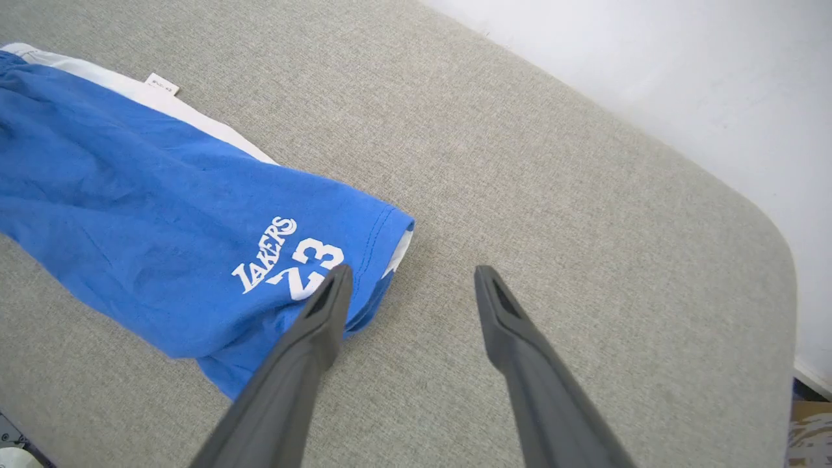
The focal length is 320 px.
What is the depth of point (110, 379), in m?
0.18
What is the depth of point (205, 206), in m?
0.19
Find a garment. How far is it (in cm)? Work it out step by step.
Pixel: (130, 195)
Endpoints: (119, 322), (210, 135)
Span in the image = √((210 - 119)² + (322 - 135)²) = 208 px
Real span ≈ 12.7 cm
Depth = focal length × real span / span in the image = 320 × 12.7 / 208 = 19.5 cm
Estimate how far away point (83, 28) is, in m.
0.25
